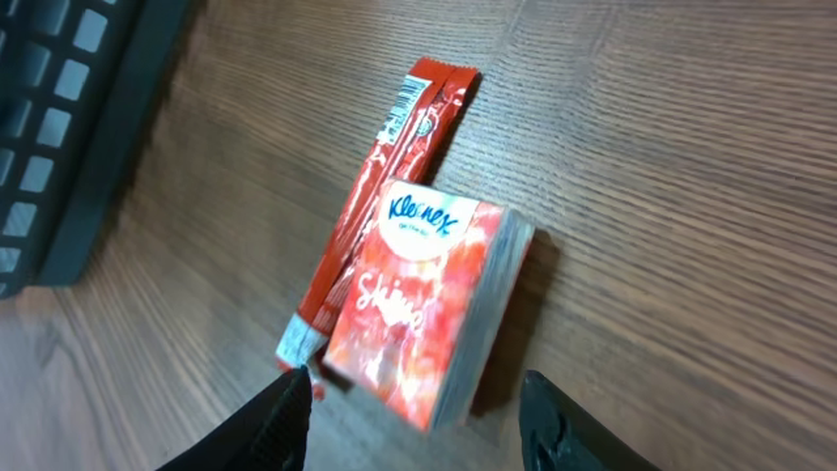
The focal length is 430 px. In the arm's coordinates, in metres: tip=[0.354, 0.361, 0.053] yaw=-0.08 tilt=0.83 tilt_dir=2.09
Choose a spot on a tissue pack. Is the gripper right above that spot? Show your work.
Tissue pack: at (425, 308)
Going straight down, the gripper lands at: (508, 370)
Offset right in the image ≈ -0.017 m
Offset up in the image ≈ 0.020 m
Image right, in the arm's axes = (cos(yaw), sin(yaw)) = (cos(-0.08), sin(-0.08)) = (0.997, -0.080)
Image up, in the arm's axes = (-sin(yaw), cos(yaw)) = (0.080, 0.997)
Move = offset right * image right + offset up * image up = -0.017 * (0.997, -0.080) + 0.020 * (0.080, 0.997) = (-0.015, 0.021) m
Target = tip + move = (0.354, 0.361) + (-0.015, 0.021) = (0.339, 0.382) m
Length of the move = sqrt((-0.015)^2 + 0.021^2) = 0.026 m
Lined up (within 0.02 m)? 0.026 >= 0.02, so no
